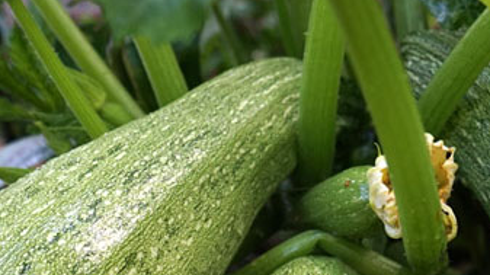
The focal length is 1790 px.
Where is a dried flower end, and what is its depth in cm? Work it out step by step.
Location: (388, 194)
Opposite edges: (371, 208), (458, 166)
Size in the image = sqrt((458 - 371)**2 + (208 - 166)**2) = 97 px
True size ~ 3.9 cm
Distance from the camera = focal length * true size / size in the image = 1790 * 3.9 / 97 = 72.0 cm
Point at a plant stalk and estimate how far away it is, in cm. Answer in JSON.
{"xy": [146, 48], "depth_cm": 82.5}
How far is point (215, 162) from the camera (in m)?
0.746
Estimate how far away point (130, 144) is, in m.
0.745
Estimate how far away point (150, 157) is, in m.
0.736
